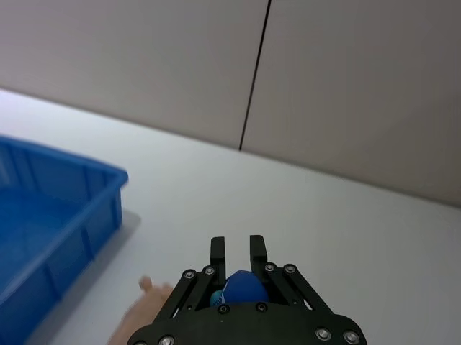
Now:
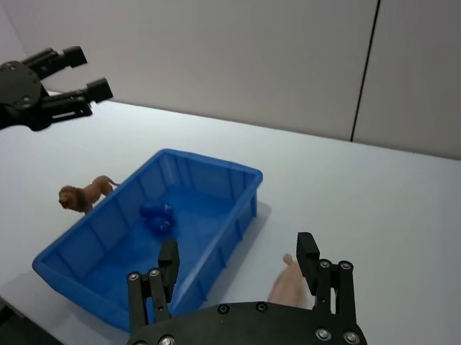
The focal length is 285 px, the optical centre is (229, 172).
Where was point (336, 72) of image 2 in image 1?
[225, 74]
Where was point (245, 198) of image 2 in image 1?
[99, 202]
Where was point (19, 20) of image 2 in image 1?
out of view
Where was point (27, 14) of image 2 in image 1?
out of view
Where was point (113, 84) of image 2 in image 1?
out of view
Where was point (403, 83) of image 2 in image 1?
[288, 94]
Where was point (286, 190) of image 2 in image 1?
[162, 198]
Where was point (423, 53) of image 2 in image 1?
[305, 66]
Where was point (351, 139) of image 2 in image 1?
[239, 148]
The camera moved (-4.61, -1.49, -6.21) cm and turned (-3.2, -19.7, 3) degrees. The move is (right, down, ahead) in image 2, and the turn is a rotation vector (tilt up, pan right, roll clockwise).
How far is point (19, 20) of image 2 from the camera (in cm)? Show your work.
In image 1: out of view, so can't triangulate
Estimated depth ≈ 82.1 cm
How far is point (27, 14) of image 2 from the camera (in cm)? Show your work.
In image 1: out of view, so can't triangulate
Estimated depth ≈ 79.0 cm
